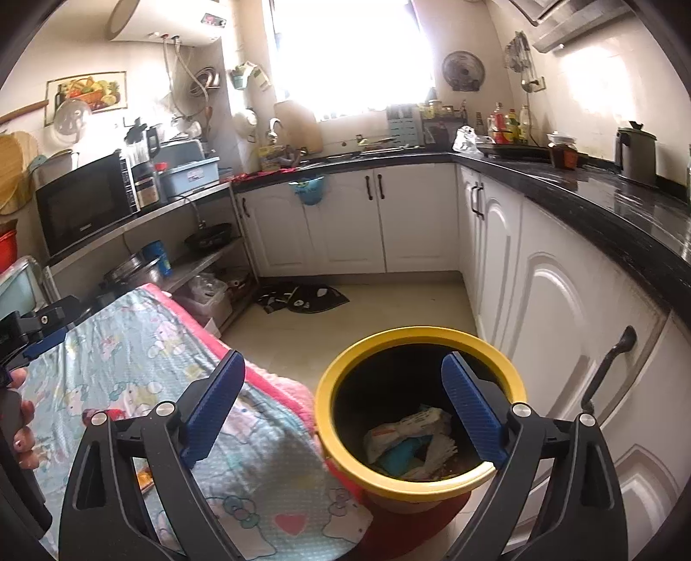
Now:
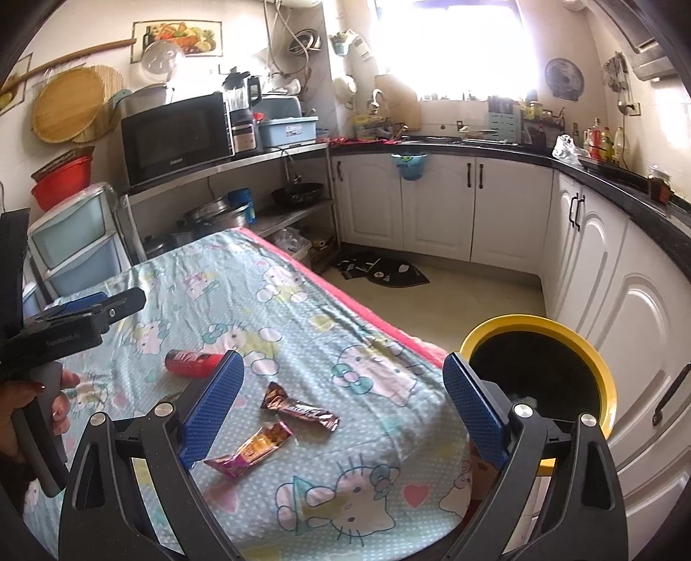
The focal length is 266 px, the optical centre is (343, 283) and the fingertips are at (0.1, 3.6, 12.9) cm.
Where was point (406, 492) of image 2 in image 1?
[278, 521]
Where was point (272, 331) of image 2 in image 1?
[156, 384]
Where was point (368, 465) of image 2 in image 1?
[218, 496]
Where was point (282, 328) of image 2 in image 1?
[163, 380]
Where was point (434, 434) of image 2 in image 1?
[283, 468]
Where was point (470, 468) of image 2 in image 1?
[349, 494]
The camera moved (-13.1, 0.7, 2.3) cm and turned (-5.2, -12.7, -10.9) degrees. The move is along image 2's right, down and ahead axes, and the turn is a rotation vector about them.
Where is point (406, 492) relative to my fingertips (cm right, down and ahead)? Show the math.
In image 1: (278, 521)
Lens distortion: too large to triangulate
Depth by eye ≈ 19.6 cm
Right of the camera ≈ 6.2 cm
Down from the camera ≈ 20.7 cm
Offset = (right, down, depth) - fingertips = (6.2, 20.7, 19.6) - (0.1, 3.6, 12.9) = (6.1, 17.1, 6.7) cm
Between the fingers? no
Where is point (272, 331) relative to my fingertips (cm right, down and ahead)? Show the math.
In image 1: (156, 384)
Lens distortion: too large to triangulate
Depth by eye ≈ 34.8 cm
Right of the camera ≈ -9.7 cm
Down from the camera ≈ 6.6 cm
Offset = (right, down, depth) - fingertips = (-9.7, 6.6, 34.8) - (0.1, 3.6, 12.9) = (-9.8, 3.0, 21.9) cm
Between the fingers? no
